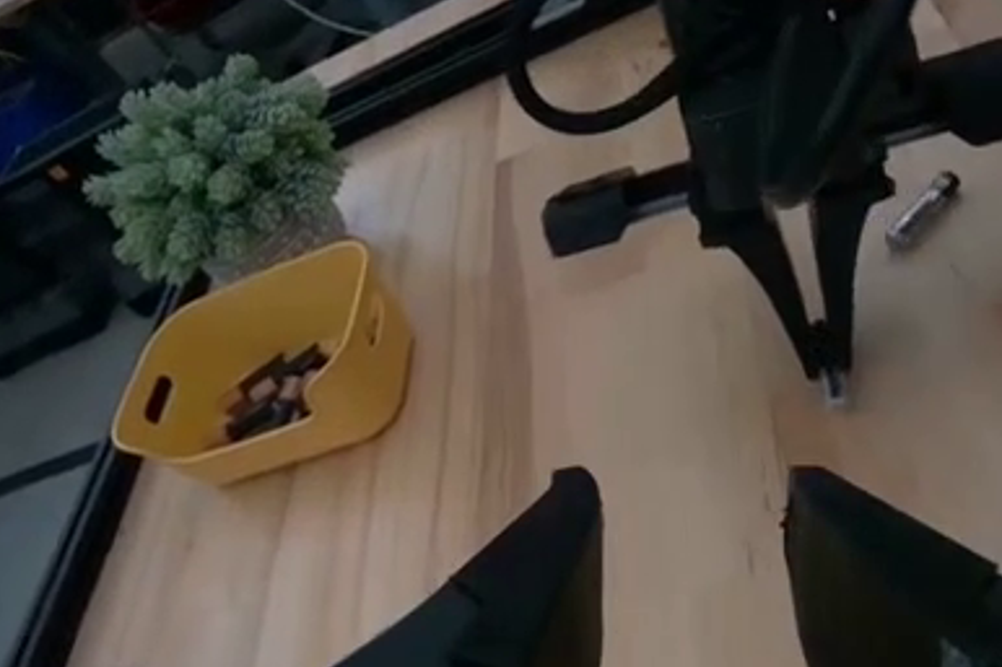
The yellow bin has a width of 166 mm.
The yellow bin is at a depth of 476 mm.
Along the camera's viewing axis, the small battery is 369 mm out.
